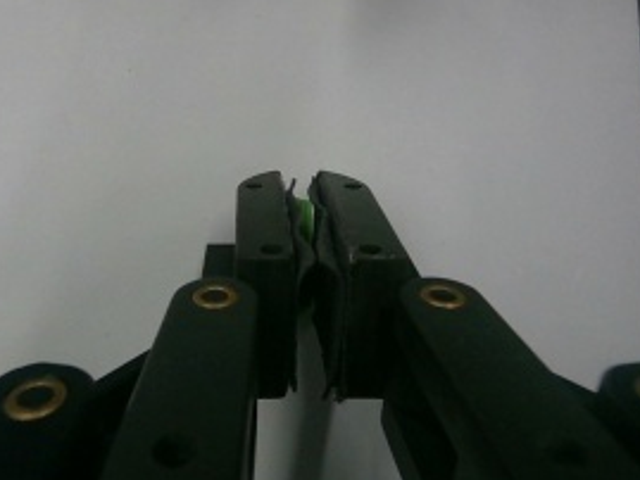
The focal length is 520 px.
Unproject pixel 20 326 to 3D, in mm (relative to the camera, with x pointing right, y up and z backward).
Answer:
(-62, -18, -100)

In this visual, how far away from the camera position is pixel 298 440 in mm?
97

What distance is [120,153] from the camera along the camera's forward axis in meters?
0.118

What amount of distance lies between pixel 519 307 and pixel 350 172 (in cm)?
4.6

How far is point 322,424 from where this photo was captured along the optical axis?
0.099 metres

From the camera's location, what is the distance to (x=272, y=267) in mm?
78

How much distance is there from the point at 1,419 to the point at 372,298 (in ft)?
0.168

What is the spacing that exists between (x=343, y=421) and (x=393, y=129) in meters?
0.068

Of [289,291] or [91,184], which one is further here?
[91,184]

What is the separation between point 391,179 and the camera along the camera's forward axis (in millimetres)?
121

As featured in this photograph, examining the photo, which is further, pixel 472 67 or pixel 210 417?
pixel 472 67

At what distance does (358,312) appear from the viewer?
0.079 metres

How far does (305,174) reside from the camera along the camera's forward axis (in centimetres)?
12.0

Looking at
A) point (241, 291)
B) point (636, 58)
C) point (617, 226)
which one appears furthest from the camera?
point (636, 58)

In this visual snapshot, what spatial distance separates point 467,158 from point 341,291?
60 mm

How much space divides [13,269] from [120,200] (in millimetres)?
27

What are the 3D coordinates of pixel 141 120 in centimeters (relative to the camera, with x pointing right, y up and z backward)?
(-4.4, 2.9, -12.3)

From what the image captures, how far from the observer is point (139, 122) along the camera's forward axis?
0.401 ft

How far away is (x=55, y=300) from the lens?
103 millimetres

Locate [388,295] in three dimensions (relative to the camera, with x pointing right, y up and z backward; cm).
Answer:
(1.0, -0.8, -7.9)

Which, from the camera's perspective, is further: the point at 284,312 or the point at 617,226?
the point at 617,226

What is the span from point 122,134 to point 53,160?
0.017m

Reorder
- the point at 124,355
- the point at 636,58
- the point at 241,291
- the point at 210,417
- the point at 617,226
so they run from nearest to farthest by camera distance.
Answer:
the point at 210,417, the point at 241,291, the point at 124,355, the point at 617,226, the point at 636,58
